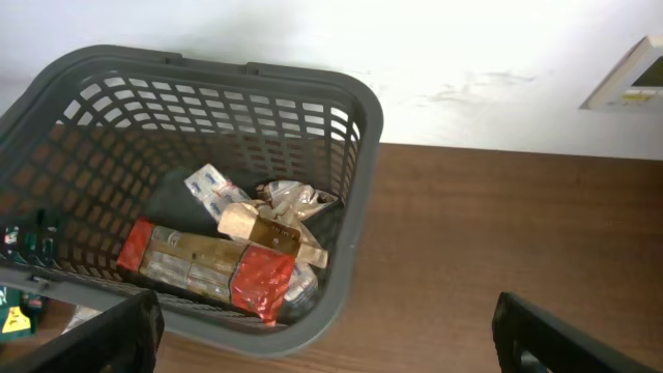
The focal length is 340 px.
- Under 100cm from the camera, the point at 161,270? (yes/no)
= Yes
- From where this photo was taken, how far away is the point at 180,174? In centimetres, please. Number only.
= 62.7
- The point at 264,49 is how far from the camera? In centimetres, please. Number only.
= 50.7
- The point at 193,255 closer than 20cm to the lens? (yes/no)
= No
